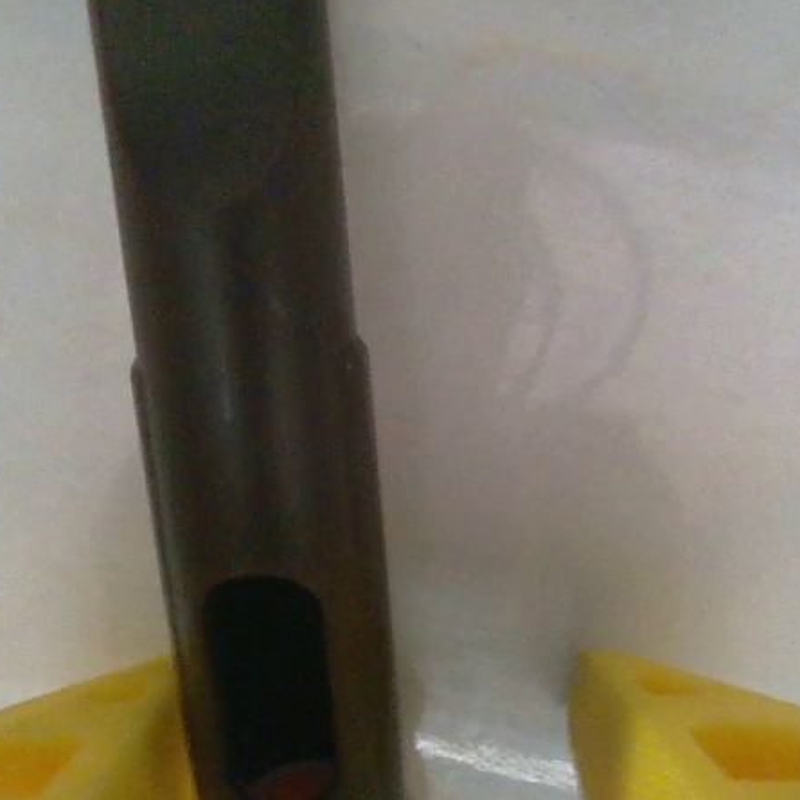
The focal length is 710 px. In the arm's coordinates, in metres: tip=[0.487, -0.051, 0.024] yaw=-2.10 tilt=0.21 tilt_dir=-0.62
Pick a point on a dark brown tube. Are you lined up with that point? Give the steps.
Dark brown tube: at (252, 444)
Going straight down, the gripper lands at: (390, 688)
Offset right in the image: about -0.011 m
Offset up in the image: about 0.041 m
Image right, in the arm's axes = (cos(yaw), sin(yaw)) = (cos(-2.10), sin(-2.10)) = (-0.505, -0.863)
Image up, in the arm's axes = (-sin(yaw), cos(yaw)) = (0.863, -0.505)
Move = offset right * image right + offset up * image up = -0.011 * (-0.505, -0.863) + 0.041 * (0.863, -0.505) = (0.041, -0.011) m
Goal = tip + move = (0.487, -0.051) + (0.041, -0.011) = (0.528, -0.062) m
Length of the move = sqrt(0.041^2 + (-0.011)^2) = 0.042 m
Lined up (within 0.02 m)? 0.042 >= 0.02, so no
